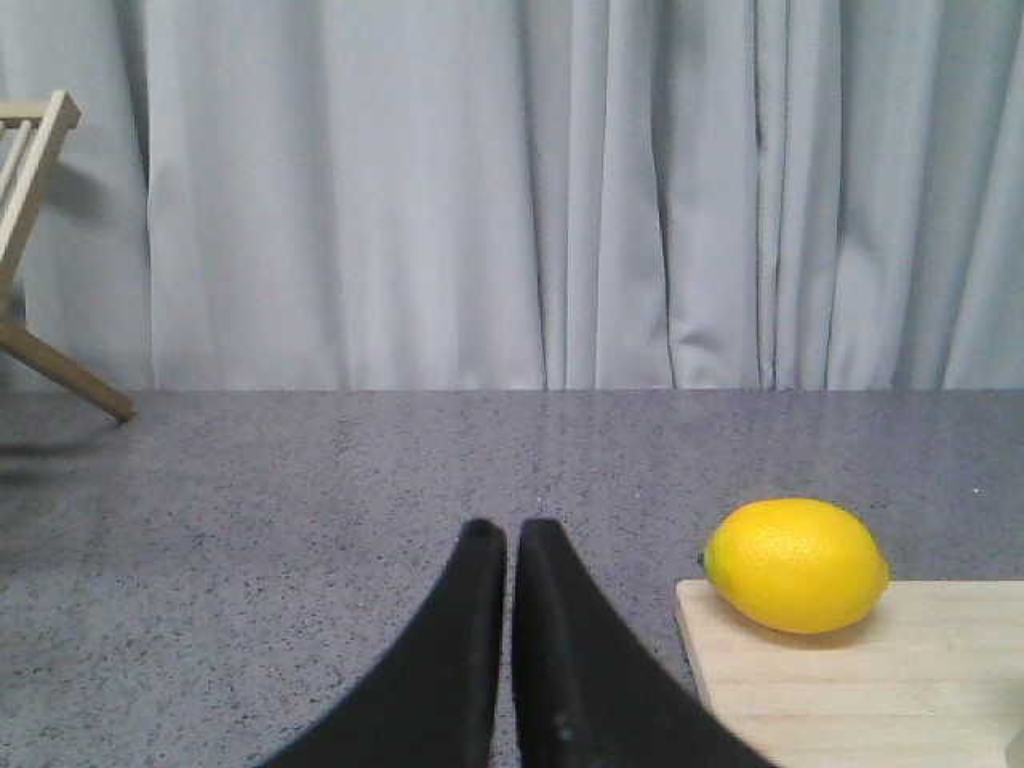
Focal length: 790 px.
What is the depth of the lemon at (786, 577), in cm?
39.8
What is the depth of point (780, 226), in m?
0.698
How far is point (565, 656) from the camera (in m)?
0.078
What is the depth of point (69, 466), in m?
0.623
